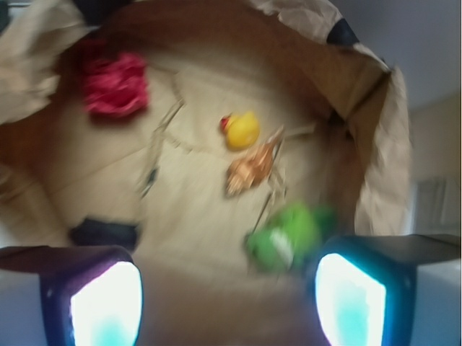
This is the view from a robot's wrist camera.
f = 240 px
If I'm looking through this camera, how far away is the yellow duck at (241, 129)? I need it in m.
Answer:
0.220m
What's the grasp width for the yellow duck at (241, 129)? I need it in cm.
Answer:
3.3cm
